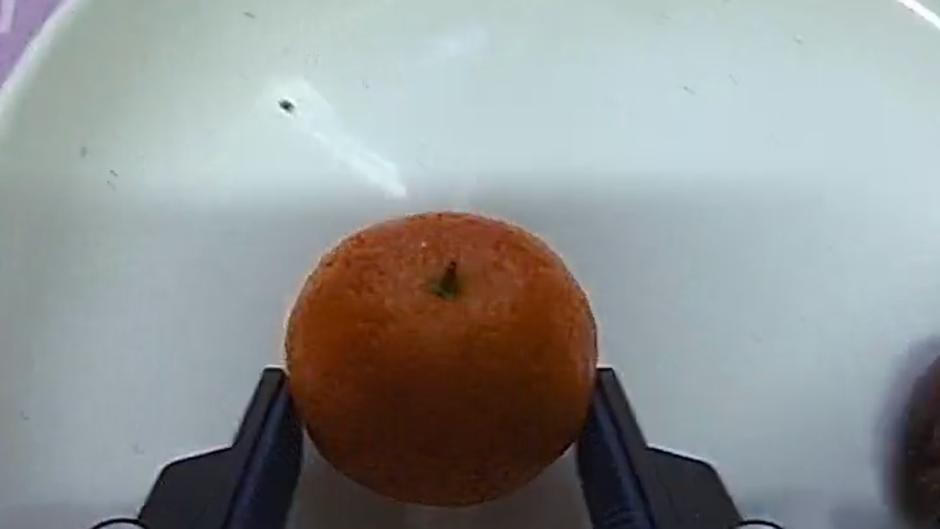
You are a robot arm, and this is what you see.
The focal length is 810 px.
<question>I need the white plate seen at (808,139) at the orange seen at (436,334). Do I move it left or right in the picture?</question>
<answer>left</answer>
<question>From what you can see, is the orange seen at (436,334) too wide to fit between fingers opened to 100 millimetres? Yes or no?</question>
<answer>no</answer>
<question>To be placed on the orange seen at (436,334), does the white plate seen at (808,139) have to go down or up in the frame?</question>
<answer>down</answer>
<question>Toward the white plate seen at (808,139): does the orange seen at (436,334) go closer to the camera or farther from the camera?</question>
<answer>farther</answer>
